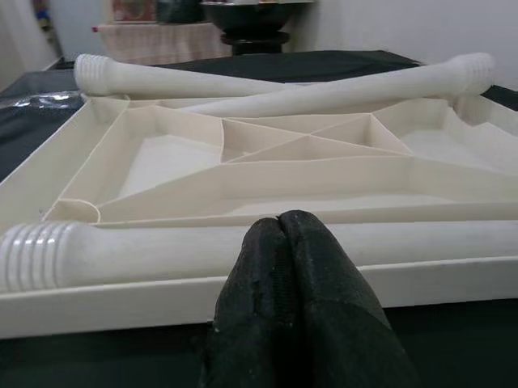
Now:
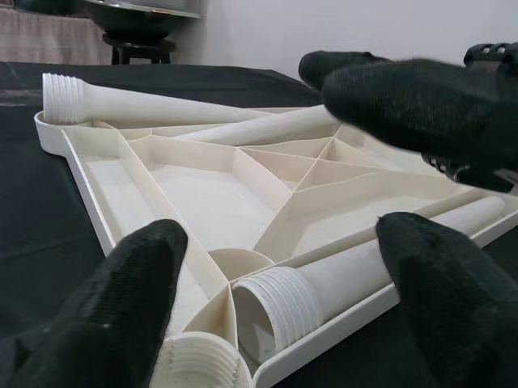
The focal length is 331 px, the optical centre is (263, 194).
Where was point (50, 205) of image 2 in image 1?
out of view
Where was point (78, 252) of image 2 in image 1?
out of view
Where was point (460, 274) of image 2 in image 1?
on the gripper
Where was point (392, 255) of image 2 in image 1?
on the gripper
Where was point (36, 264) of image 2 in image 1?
out of view
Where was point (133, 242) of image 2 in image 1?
on the gripper
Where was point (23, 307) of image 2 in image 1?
out of view
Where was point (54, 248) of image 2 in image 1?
out of view
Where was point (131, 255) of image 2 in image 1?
on the gripper
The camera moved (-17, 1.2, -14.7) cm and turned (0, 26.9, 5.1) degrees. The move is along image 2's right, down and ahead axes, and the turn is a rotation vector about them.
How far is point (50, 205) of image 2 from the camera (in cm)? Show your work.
Match in image 1: out of view, so can't triangulate
Estimated depth ≈ 27.3 cm
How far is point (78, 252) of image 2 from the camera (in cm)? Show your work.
Match in image 1: out of view, so can't triangulate
Estimated depth ≈ 23.8 cm
